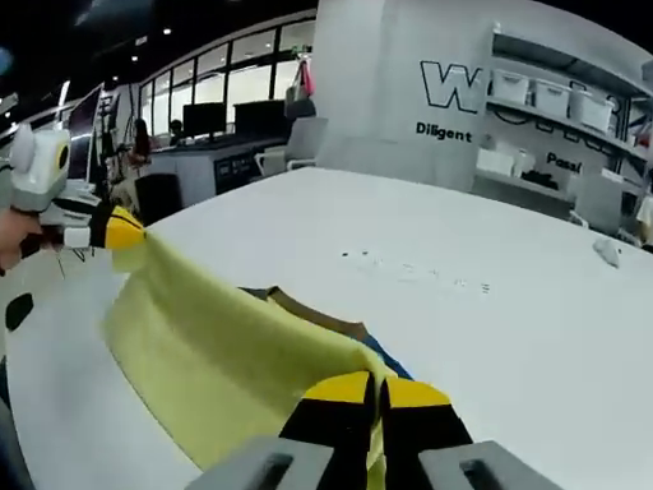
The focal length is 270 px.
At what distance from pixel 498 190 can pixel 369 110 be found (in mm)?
1342

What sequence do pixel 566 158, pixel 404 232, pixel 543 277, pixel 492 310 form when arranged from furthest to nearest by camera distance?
pixel 566 158
pixel 404 232
pixel 543 277
pixel 492 310

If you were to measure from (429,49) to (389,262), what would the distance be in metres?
2.522

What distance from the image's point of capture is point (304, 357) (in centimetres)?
13.6

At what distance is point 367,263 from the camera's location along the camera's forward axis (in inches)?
16.17

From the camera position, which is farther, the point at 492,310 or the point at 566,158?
the point at 566,158

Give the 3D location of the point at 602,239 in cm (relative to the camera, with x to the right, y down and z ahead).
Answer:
(88.9, -2.8, 52.9)

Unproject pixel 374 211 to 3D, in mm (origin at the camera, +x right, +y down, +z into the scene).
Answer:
(112, -80, 624)

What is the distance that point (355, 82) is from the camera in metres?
2.169

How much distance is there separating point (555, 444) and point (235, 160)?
2.383m

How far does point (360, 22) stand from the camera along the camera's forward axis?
1880 millimetres

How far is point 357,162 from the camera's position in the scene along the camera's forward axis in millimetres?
1077

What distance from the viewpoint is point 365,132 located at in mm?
2329

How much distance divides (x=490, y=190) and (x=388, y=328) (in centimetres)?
186.8

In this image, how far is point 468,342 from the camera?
0.254 m

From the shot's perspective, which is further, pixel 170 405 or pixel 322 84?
pixel 322 84

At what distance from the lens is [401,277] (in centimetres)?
37.6

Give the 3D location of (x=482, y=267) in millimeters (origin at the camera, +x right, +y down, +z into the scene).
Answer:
(260, 37, 397)

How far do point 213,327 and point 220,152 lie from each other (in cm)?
210.3

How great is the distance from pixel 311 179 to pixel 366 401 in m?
0.865

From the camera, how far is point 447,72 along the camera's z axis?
6.317ft

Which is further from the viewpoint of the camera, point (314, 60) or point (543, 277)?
point (314, 60)

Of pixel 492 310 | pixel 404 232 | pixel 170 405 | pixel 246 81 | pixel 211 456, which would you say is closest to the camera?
pixel 211 456
